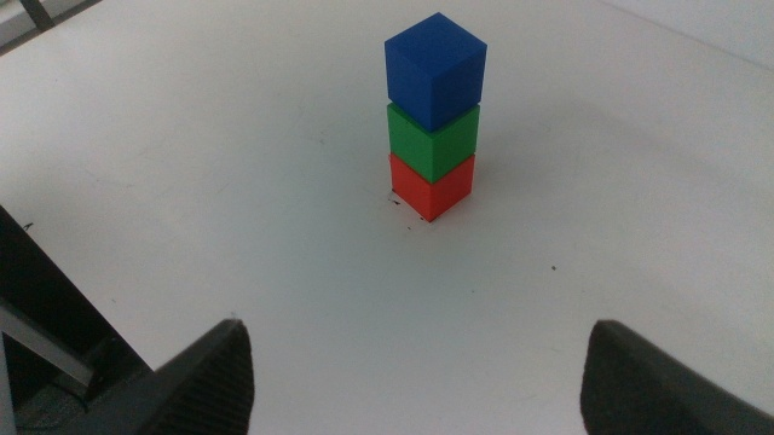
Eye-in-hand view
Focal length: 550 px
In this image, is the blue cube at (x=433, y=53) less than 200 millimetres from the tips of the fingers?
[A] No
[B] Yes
A

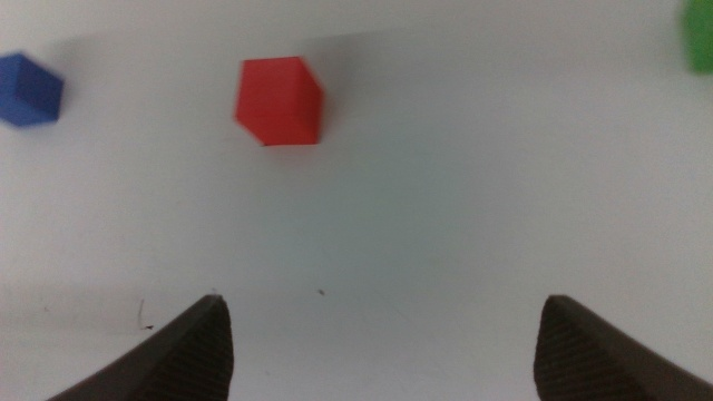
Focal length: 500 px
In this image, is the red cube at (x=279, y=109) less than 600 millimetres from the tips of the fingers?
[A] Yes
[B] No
A

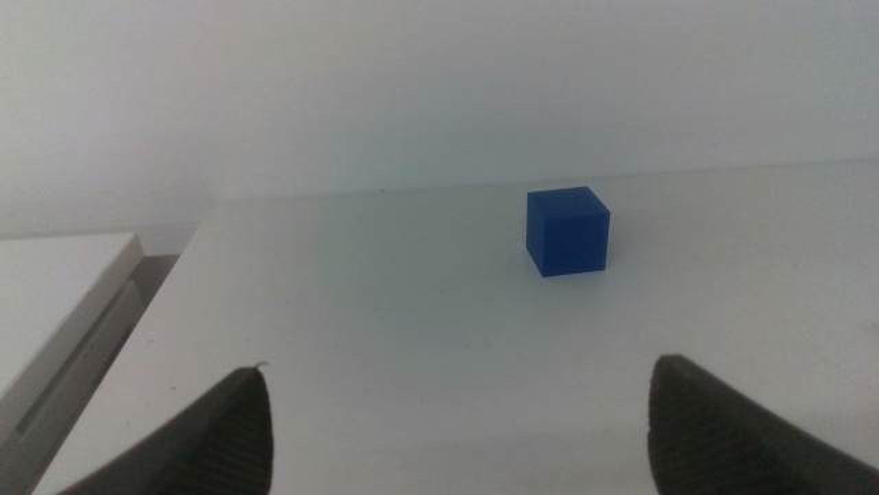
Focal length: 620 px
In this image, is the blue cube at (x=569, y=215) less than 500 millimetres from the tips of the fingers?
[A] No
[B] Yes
B

